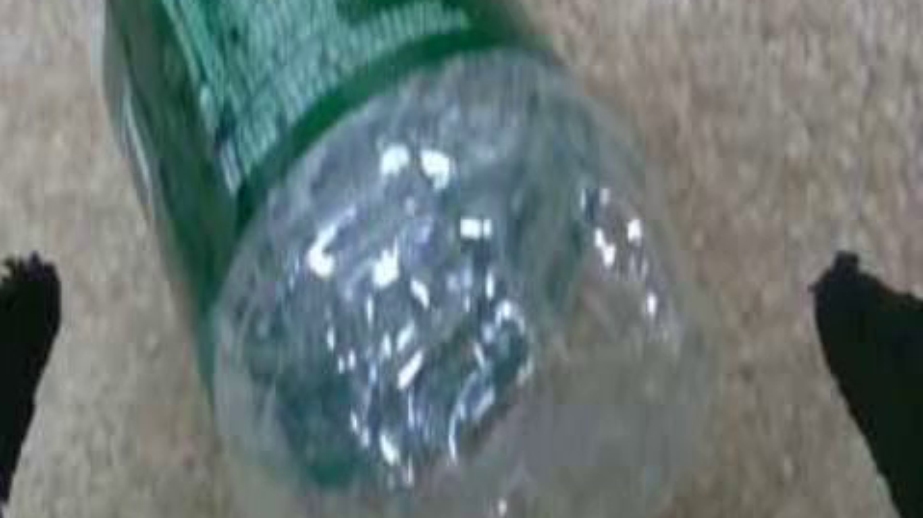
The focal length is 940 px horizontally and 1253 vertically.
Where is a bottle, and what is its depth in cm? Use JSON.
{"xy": [422, 255], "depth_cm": 10.3}
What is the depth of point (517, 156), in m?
0.105
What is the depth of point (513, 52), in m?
0.108
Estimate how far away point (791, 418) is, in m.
0.145
